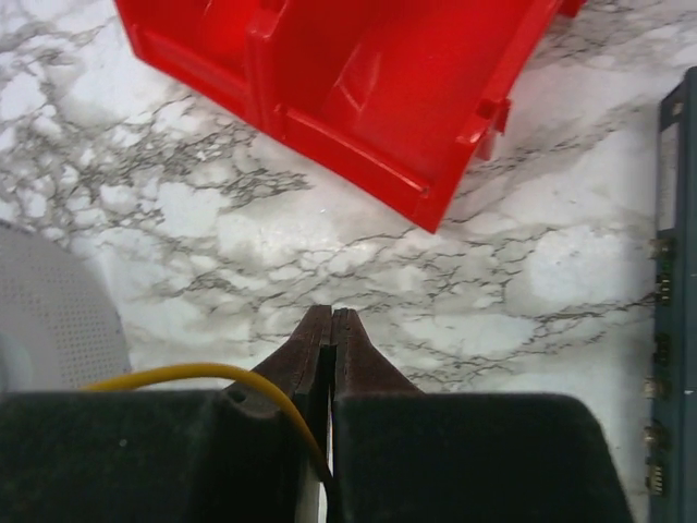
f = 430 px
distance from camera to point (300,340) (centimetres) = 10.9
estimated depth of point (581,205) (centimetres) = 23.5
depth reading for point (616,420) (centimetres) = 23.0
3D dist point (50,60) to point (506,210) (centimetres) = 39.2
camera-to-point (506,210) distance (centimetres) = 24.7
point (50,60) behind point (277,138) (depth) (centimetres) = 10.6
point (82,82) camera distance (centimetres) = 35.0
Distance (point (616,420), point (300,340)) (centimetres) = 20.9
